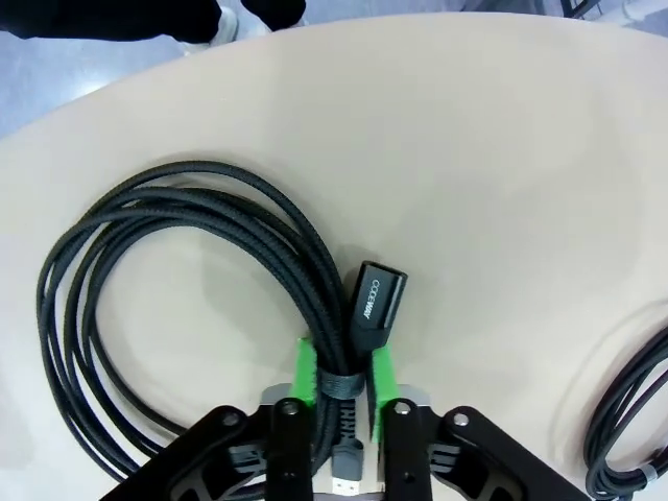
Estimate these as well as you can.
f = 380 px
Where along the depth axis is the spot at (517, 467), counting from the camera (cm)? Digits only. 7
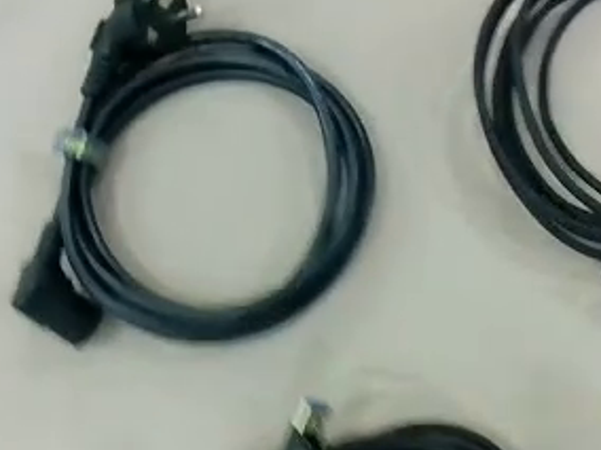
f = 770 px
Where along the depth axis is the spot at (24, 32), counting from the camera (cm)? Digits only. 40
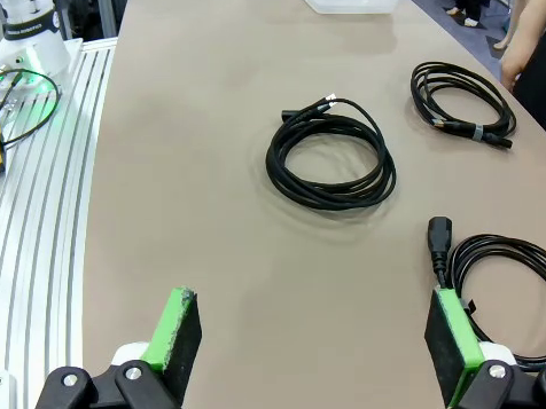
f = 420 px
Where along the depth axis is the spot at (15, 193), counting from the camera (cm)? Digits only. 59
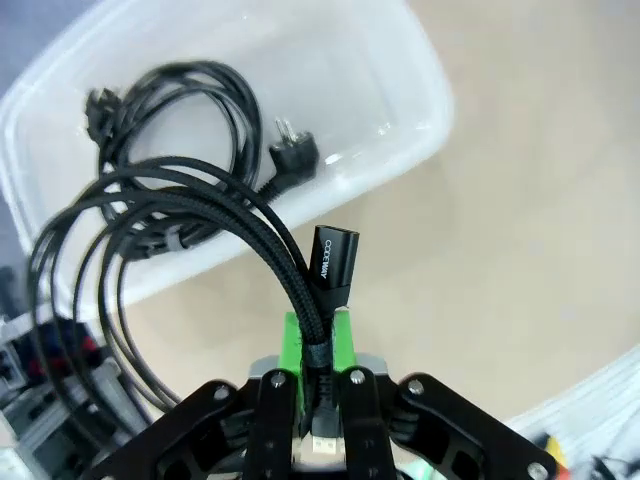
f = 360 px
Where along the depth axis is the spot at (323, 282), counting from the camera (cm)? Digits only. 14
